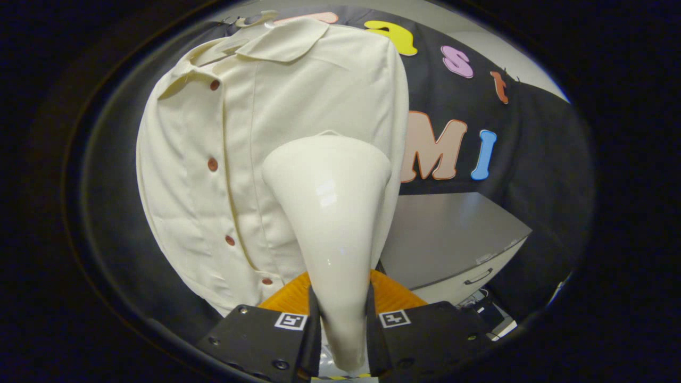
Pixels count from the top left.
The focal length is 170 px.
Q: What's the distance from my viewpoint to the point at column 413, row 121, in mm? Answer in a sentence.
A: The estimated depth of the point at column 413, row 121 from the camera is 492 mm.
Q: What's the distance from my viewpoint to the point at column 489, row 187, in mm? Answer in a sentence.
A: The estimated depth of the point at column 489, row 187 from the camera is 714 mm.
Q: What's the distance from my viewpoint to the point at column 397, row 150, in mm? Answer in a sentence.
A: The estimated depth of the point at column 397, row 150 from the camera is 184 mm.
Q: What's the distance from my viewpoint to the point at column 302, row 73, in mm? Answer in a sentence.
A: The estimated depth of the point at column 302, row 73 from the camera is 116 mm.
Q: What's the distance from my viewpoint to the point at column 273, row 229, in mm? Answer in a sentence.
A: The estimated depth of the point at column 273, row 229 from the camera is 167 mm.
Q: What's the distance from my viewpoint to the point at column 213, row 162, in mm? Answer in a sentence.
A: The estimated depth of the point at column 213, row 162 from the camera is 131 mm.
